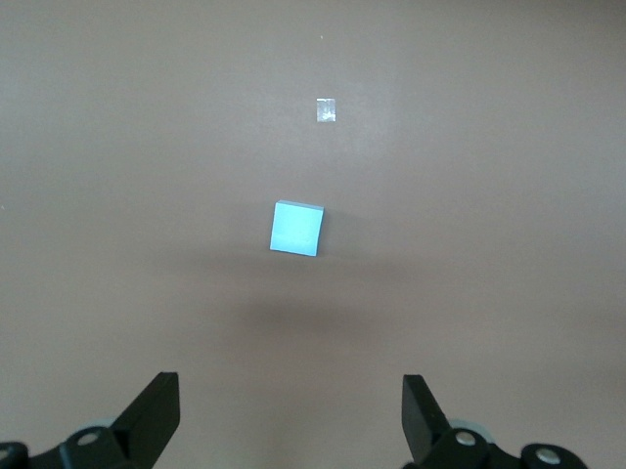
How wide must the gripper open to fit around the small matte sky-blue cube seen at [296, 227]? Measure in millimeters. 59 mm
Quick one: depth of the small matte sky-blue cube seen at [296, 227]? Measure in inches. 18.8 in
